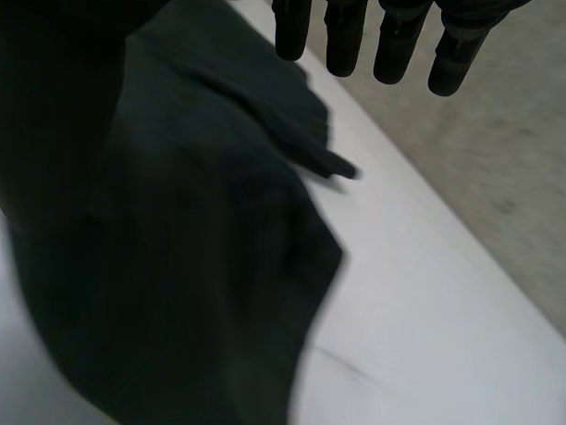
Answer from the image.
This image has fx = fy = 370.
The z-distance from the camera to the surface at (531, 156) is 58 cm.
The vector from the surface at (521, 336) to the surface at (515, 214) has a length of 23 cm.
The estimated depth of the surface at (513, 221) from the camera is 60 cm.
